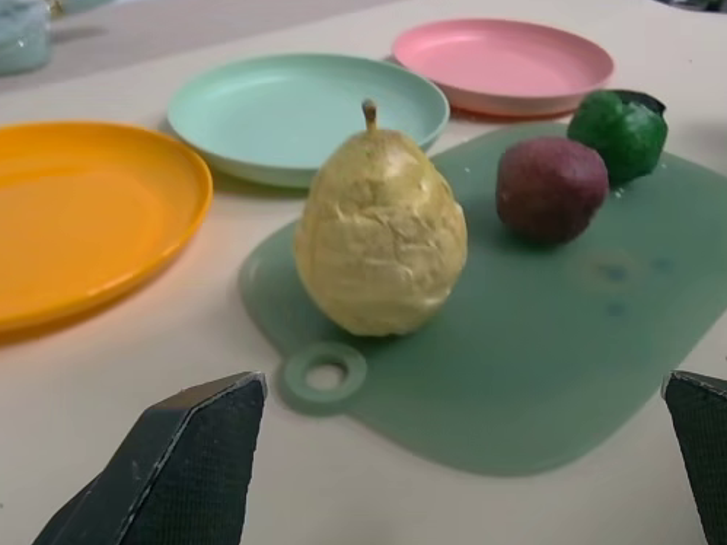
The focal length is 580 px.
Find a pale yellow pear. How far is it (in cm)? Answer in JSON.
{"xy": [380, 233], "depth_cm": 21.3}
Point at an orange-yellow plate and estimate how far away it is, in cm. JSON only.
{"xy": [67, 212], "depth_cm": 32.6}
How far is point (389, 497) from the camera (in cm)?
20.5
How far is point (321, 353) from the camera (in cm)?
25.3
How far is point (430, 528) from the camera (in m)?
0.196
